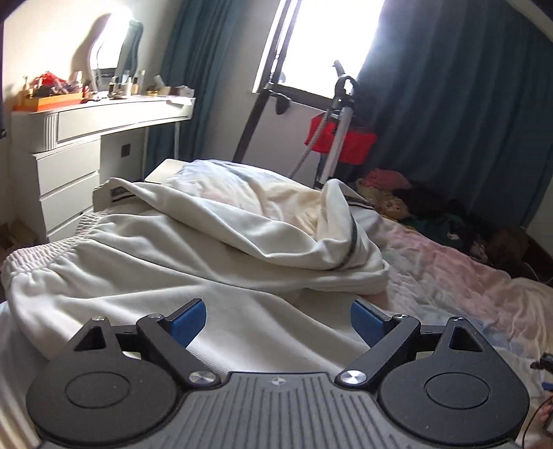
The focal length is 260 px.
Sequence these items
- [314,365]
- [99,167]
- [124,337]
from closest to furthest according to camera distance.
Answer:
1. [124,337]
2. [314,365]
3. [99,167]

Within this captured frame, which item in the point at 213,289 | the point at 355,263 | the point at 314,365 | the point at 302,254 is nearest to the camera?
the point at 314,365

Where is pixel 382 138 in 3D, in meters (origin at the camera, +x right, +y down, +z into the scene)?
(0.702, -0.696, 1.559)

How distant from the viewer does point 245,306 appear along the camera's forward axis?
0.996ft

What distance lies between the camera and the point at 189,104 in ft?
4.988

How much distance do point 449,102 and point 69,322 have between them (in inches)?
81.69

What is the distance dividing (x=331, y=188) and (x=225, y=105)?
5.262ft

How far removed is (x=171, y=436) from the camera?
3.8 cm

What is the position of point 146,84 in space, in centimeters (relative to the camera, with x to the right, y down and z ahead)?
(-97.2, -114.9, 145.7)

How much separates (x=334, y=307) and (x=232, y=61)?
6.445 ft

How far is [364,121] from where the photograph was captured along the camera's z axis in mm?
1566

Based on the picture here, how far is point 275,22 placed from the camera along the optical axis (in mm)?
1443

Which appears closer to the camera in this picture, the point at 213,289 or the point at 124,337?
the point at 124,337

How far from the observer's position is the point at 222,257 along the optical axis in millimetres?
363

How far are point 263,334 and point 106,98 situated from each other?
53.74 inches

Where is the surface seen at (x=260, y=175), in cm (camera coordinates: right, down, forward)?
(-5.0, -17.4, 67.5)

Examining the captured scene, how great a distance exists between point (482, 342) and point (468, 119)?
6.484 feet

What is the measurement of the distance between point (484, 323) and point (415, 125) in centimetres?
148.0

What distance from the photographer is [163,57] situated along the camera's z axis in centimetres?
153.5

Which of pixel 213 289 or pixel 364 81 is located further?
pixel 364 81

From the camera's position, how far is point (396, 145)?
1564 millimetres

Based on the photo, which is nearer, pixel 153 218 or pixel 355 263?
pixel 153 218

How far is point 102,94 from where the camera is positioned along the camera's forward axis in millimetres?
1020
